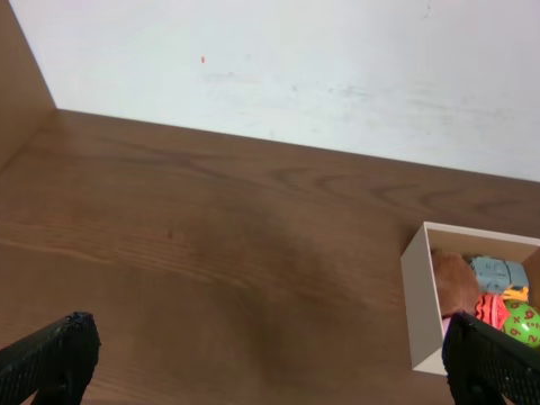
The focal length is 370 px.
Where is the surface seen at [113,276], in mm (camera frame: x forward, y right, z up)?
(566, -246, -115)

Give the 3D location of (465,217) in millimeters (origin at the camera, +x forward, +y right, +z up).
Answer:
(692, 368, -29)

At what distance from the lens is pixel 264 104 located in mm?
734

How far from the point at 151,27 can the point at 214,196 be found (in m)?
0.324

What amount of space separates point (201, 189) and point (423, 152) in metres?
0.461

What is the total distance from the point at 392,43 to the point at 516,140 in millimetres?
325

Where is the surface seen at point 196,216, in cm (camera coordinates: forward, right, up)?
(65.2, -13.2, -2.5)

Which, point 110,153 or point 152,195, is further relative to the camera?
point 110,153

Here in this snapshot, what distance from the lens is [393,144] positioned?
0.760 metres

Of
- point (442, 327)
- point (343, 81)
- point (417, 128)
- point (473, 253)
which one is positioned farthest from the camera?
point (417, 128)

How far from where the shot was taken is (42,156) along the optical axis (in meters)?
0.721

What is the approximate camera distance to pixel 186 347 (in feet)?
1.661

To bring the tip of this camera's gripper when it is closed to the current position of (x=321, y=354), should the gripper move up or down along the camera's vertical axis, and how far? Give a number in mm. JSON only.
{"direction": "down", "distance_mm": 180}

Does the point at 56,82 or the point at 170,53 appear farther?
the point at 56,82

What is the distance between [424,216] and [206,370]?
47.0cm

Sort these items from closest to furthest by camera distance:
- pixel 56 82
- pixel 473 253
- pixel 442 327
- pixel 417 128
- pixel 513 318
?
pixel 442 327, pixel 513 318, pixel 473 253, pixel 417 128, pixel 56 82

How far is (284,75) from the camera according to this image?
26.81 inches

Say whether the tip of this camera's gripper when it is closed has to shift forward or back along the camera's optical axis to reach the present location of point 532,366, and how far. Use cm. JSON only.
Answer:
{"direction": "back", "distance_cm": 2.8}

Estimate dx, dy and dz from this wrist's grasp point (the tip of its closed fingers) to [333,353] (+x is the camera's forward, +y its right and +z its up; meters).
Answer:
(0.419, 0.092, -0.179)

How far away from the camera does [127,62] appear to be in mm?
710

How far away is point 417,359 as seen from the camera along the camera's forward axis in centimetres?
49.6

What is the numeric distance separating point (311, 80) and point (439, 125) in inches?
10.42

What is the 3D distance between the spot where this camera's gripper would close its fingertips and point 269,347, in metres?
0.452

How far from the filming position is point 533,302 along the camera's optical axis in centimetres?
54.3

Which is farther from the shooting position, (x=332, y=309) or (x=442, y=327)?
(x=332, y=309)

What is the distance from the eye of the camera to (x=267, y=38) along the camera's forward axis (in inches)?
24.91

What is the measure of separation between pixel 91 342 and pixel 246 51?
0.641m
